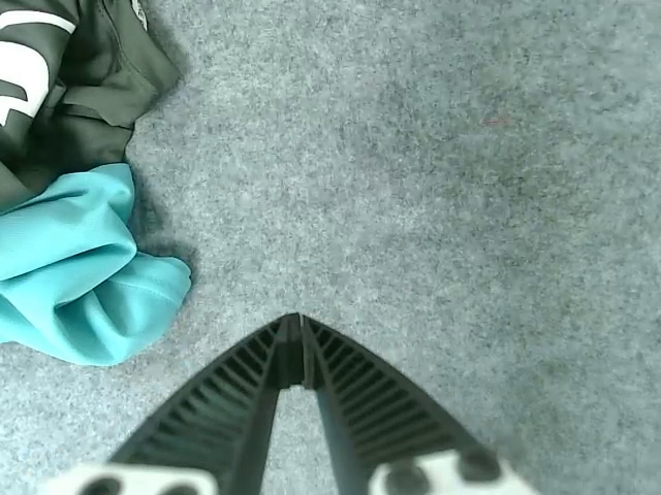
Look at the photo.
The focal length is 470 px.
Depth of the teal shirt at x=73, y=278 from the viewer, in centimetres? Answer in a sentence.
The range from the camera to the teal shirt at x=73, y=278 is 22.2 cm.
Determine the distance from the teal shirt at x=73, y=278 to the spot at x=309, y=111. In centimetres, please. Answer in a sentence.
The straight-line distance between the teal shirt at x=73, y=278 and the spot at x=309, y=111 is 14.5 cm.
What is the direct line distance between the spot at x=551, y=138 and the dark shirt at x=92, y=93, in centimetres? Answer in a sentence.
The spot at x=551, y=138 and the dark shirt at x=92, y=93 are 23.7 cm apart.
I'd like the distance from the camera to the dark shirt at x=92, y=93. In centimetres, please. Answer in a sentence.
From the viewpoint of this photo, the dark shirt at x=92, y=93 is 23.7 cm away.
Distance of the spot at x=309, y=111 from the lens, in centimetres? Answer in a sentence.
Relative to the camera, the spot at x=309, y=111 sits at a depth of 25.3 cm.
How far away from the viewer does the spot at x=178, y=476 sit, in centimetres? Answer in a sentence.
The spot at x=178, y=476 lies at roughly 7.5 cm from the camera.
farther from camera: the spot at x=62, y=295 than the spot at x=436, y=166? Reply YES or NO.
NO
